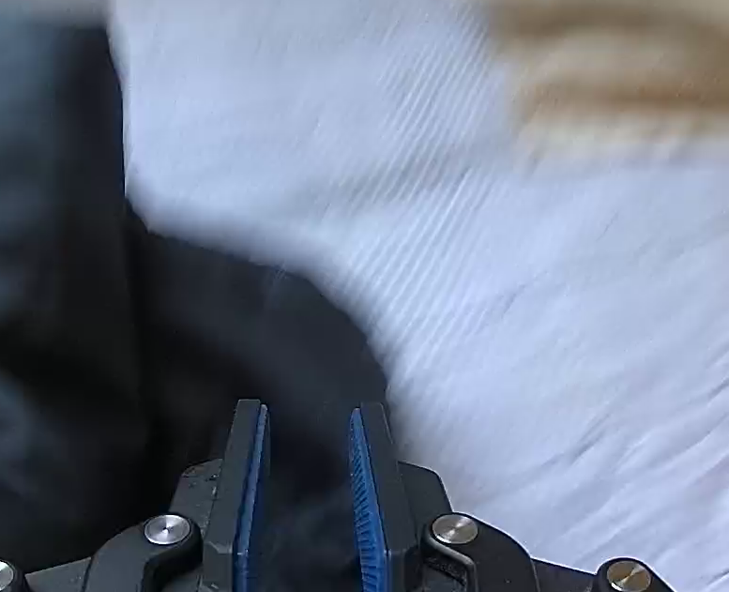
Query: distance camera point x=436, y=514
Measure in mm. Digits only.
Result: 86
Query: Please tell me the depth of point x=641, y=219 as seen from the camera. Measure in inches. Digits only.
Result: 10.4
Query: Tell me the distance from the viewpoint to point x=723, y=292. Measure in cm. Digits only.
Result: 24.0
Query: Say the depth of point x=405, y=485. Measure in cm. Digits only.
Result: 9.3
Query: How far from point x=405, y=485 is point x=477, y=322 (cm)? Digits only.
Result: 16.0
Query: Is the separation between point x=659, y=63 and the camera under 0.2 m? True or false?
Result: false
